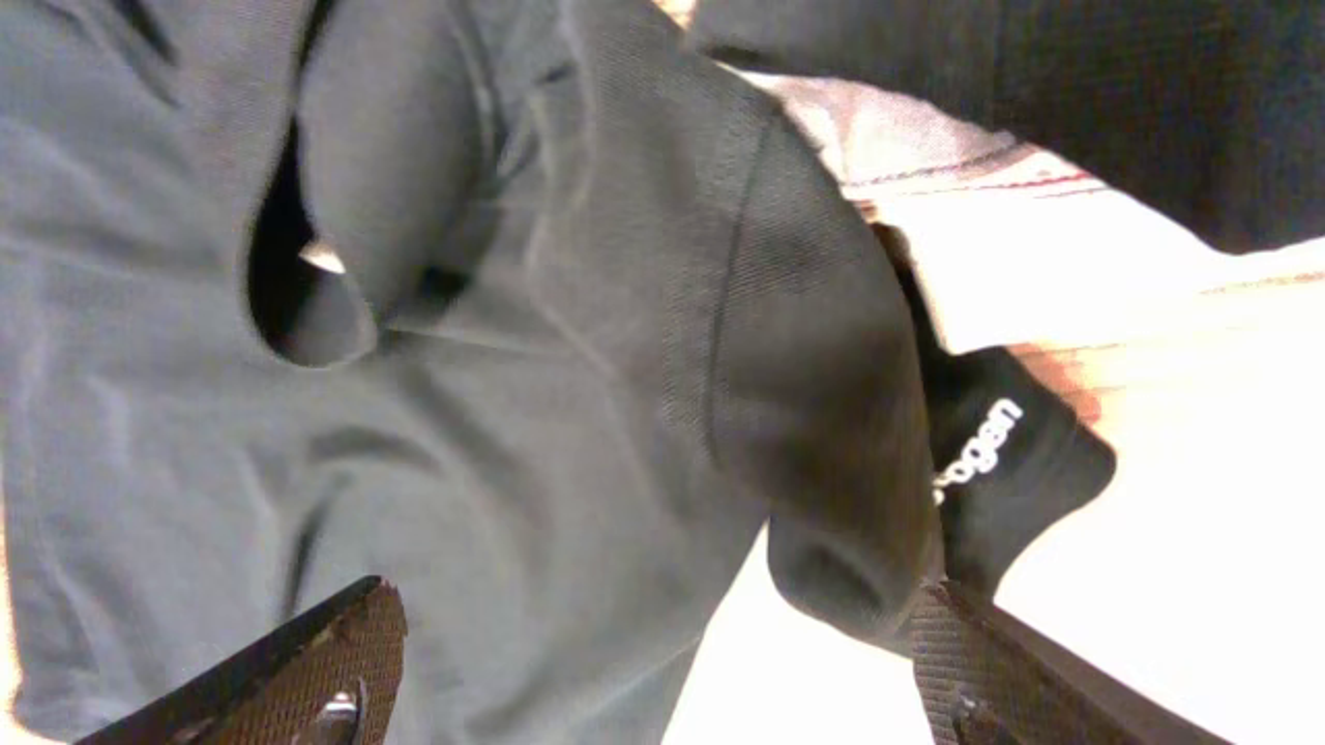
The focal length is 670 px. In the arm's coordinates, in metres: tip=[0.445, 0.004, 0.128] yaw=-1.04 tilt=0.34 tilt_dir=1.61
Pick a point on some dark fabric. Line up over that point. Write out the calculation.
Dark fabric: pixel (1166, 90)
Going straight down, the gripper lands at: (781, 376)
Offset right in the picture ≈ 0.050 m
Offset up in the picture ≈ 0.068 m
Picture right, in the arm's axes = (cos(yaw), sin(yaw)) = (cos(-1.04), sin(-1.04)) = (0.506, -0.862)
Picture up, in the arm's axes = (-sin(yaw), cos(yaw)) = (0.862, 0.506)
Move = offset right × picture right + offset up × picture up = 0.050 × (0.506, -0.862) + 0.068 × (0.862, 0.506) = (0.084, -0.009) m
Target = tip + move = (0.445, 0.004) + (0.084, -0.009) = (0.529, -0.005) m
Length of the move = √(0.084² + (-0.009)²) = 0.084 m
Lined up before the move (within 0.02 m)? 0.084 ≥ 0.02, so no
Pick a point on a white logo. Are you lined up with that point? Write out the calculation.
White logo: pixel (978, 462)
Going straight down, the gripper lands at: (781, 376)
Offset right in the picture ≈ 0.058 m
Offset up in the picture ≈ -0.014 m
Picture right, in the arm's axes = (cos(yaw), sin(yaw)) = (cos(-1.04), sin(-1.04)) = (0.506, -0.862)
Picture up, in the arm's axes = (-sin(yaw), cos(yaw)) = (0.862, 0.506)
Move = offset right × picture right + offset up × picture up = 0.058 × (0.506, -0.862) + (-0.014) × (0.862, 0.506) = (0.017, -0.057) m
Target = tip + move = (0.445, 0.004) + (0.017, -0.057) = (0.462, -0.053) m
Length of the move = √(0.017² + (-0.057)²) = 0.059 m
Lined up (within 0.02 m)? 0.059 ≥ 0.02, so no
